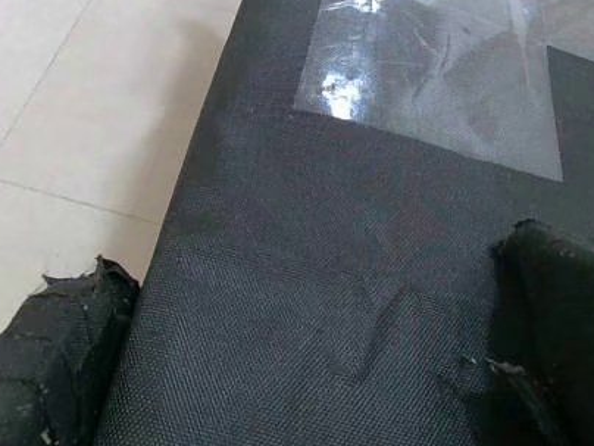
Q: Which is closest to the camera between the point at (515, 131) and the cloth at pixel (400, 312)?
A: the cloth at pixel (400, 312)
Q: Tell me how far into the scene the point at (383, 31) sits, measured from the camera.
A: 141 millimeters
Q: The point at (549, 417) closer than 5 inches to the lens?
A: yes
